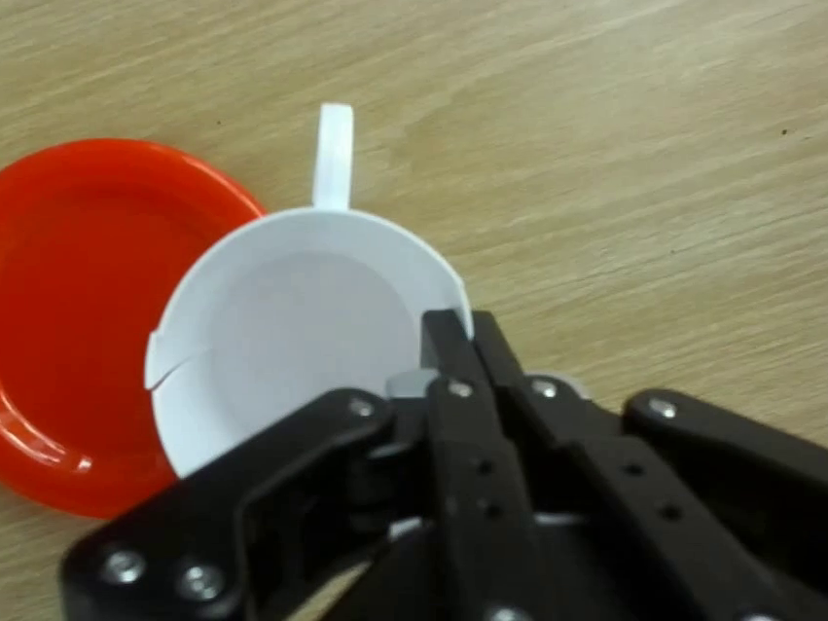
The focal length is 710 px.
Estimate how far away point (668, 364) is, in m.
0.277
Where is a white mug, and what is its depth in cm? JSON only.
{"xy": [306, 329], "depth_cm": 18.4}
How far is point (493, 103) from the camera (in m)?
0.268
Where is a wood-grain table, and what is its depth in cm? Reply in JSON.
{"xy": [686, 164], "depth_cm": 27.4}
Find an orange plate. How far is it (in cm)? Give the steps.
Pixel: (33, 329)
Endpoints: (11, 486), (131, 139)
Span in pixels = √((131 − 11)² + (486 − 139)²) = 367 px
True span ≈ 13.2 cm
Depth = focal length × true span ÷ span in pixels = 710 × 13.2 ÷ 367 = 25.5 cm
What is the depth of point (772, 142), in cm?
27.5
